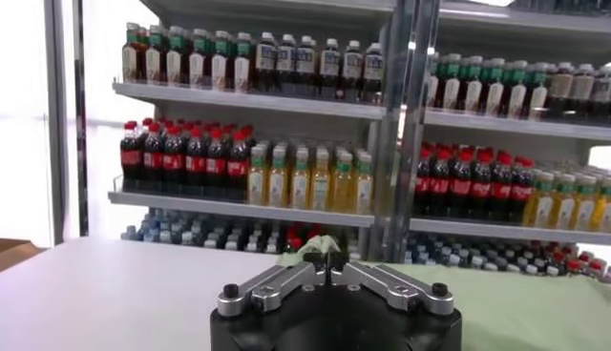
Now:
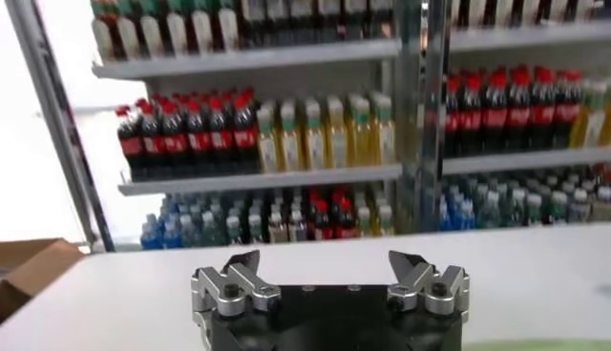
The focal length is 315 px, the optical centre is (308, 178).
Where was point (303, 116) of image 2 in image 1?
[292, 158]
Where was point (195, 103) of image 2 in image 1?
[197, 130]
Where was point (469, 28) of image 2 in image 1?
[443, 107]
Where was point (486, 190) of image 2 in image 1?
[449, 252]
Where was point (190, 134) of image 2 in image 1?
[187, 156]
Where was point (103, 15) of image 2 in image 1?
[135, 43]
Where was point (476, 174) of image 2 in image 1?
[442, 236]
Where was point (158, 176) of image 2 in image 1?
[149, 190]
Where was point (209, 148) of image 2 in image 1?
[202, 171]
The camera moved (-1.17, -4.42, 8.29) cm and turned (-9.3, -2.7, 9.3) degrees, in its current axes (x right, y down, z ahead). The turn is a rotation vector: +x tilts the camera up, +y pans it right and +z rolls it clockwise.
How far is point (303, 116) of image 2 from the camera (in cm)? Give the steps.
Match in image 1: (292, 158)
Lens distortion: small
Corrected for the turn = (292, 158) rotated by (9.3, 2.7, -9.3) degrees = (299, 108)
Disparity in y = 108 − 116 = -8 px, too small to triangulate
Estimated depth ≈ 99.3 cm
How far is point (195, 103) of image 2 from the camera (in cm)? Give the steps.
Match in image 1: (197, 130)
Lens distortion: small
Corrected for the turn = (197, 130) rotated by (9.3, 2.7, -9.3) degrees = (199, 95)
Disparity in y = 95 − 103 = -8 px, too small to triangulate
Estimated depth ≈ 96.3 cm
